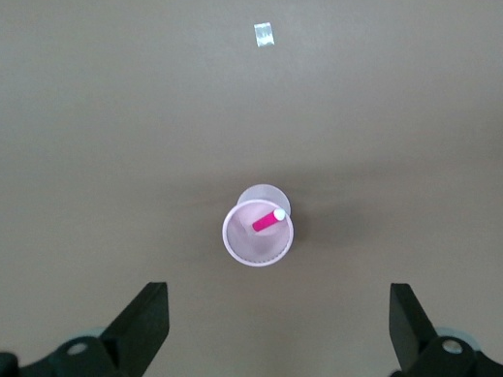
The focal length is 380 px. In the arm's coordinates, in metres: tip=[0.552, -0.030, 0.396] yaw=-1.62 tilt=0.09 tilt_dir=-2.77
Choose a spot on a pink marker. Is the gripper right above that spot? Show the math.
Pink marker: pixel (278, 214)
Spot straight below the gripper: (288, 146)
Gap right in the picture ~ -0.013 m
Gap up in the picture ~ -0.070 m
Picture right, in the arm's axes = (cos(yaw), sin(yaw)) = (cos(-1.62), sin(-1.62)) = (-0.049, -0.999)
Picture up, in the arm's axes = (-sin(yaw), cos(yaw)) = (0.999, -0.049)
Move = gap right * picture right + gap up * picture up = -0.013 * (-0.049, -0.999) + (-0.070) * (0.999, -0.049) = (-0.069, 0.016) m
Target = tip + move = (0.552, -0.030) + (-0.069, 0.016) = (0.483, -0.014) m
Length of the move = sqrt((-0.069)**2 + 0.016**2) = 0.071 m
Lined up (within 0.02 m)? 0.071 >= 0.02, so no
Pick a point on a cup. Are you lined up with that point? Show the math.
Cup: pixel (261, 248)
Spot straight below the gripper: (288, 146)
Gap right in the picture ~ -0.040 m
Gap up in the picture ~ -0.134 m
Picture right, in the arm's axes = (cos(yaw), sin(yaw)) = (cos(-1.62), sin(-1.62)) = (-0.049, -0.999)
Picture up, in the arm's axes = (-sin(yaw), cos(yaw)) = (0.999, -0.049)
Move = gap right * picture right + gap up * picture up = -0.040 * (-0.049, -0.999) + (-0.134) * (0.999, -0.049) = (-0.132, 0.047) m
Target = tip + move = (0.552, -0.030) + (-0.132, 0.047) = (0.420, 0.017) m
Length of the move = sqrt((-0.132)**2 + 0.047**2) = 0.140 m
Lined up (within 0.02 m)? 0.140 >= 0.02, so no
